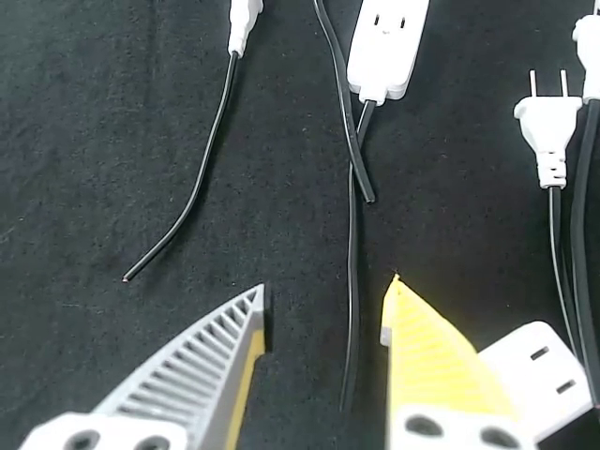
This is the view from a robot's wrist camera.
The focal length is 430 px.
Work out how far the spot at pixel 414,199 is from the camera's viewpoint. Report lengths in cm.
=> 18.9 cm.
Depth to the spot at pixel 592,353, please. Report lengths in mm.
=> 157 mm.
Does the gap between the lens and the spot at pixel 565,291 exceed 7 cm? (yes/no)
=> Yes.
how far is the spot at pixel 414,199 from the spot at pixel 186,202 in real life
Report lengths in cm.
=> 10.6 cm.
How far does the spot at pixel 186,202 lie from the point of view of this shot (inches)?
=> 8.0 in.
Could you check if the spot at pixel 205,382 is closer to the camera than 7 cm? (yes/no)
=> No.
